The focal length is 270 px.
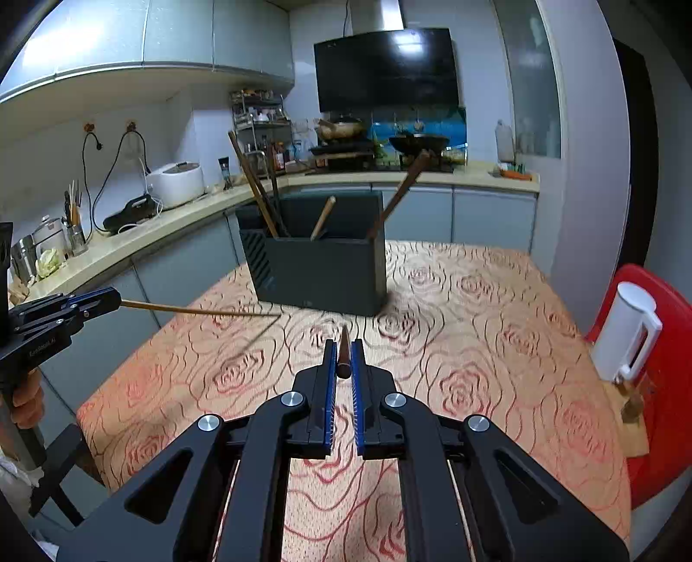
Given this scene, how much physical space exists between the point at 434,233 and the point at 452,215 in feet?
0.384

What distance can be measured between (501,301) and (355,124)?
1240 mm

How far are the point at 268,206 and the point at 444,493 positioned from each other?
37.6 cm

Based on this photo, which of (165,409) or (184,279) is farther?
(184,279)

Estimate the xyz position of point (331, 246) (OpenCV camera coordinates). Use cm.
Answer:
(-1.5, -4.8, 33.7)

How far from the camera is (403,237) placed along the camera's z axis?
1.208 meters

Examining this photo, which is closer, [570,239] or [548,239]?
[570,239]

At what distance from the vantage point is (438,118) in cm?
131.3

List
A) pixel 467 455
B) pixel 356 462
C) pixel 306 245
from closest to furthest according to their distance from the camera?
pixel 467 455
pixel 356 462
pixel 306 245

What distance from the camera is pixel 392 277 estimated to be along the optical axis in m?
0.472

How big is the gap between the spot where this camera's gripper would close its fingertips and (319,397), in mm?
49

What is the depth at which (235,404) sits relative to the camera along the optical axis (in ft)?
0.828

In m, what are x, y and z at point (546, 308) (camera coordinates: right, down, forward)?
(0.324, 0.039, 0.334)

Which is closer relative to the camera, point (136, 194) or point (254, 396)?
point (254, 396)

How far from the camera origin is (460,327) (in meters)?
0.332

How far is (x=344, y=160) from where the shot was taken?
4.282 ft

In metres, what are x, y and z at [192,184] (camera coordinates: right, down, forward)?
(-0.714, -0.469, 1.055)

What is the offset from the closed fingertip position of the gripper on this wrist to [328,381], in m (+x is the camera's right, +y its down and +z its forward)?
(-0.006, -0.002, -0.039)

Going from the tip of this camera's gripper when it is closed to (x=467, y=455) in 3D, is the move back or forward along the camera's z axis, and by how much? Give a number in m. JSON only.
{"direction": "back", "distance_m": 0.074}

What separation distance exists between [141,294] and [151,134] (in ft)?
3.498

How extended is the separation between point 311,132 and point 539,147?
143.4 cm

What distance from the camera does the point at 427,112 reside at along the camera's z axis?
1.317 m

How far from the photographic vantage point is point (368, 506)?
152 millimetres

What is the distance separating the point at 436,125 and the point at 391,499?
5.642 feet

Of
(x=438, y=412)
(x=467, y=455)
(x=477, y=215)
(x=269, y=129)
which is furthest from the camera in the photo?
(x=269, y=129)

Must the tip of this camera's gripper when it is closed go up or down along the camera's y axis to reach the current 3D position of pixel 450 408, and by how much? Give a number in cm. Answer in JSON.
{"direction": "down", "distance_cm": 8.6}

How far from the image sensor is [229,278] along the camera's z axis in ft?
1.765
